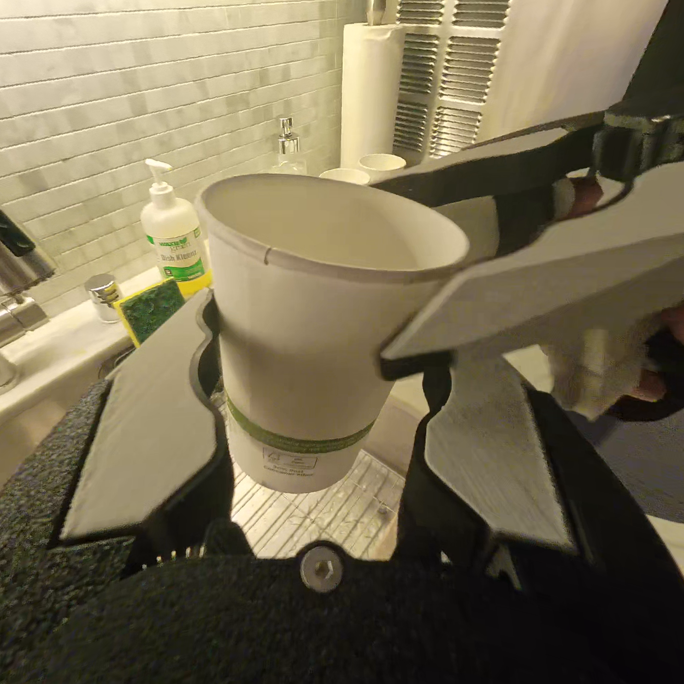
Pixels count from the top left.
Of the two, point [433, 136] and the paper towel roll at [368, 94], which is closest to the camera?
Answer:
The paper towel roll at [368, 94].
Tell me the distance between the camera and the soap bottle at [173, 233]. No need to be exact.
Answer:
Around 50 centimeters.
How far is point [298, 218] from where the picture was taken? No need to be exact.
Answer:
Around 15 centimeters.
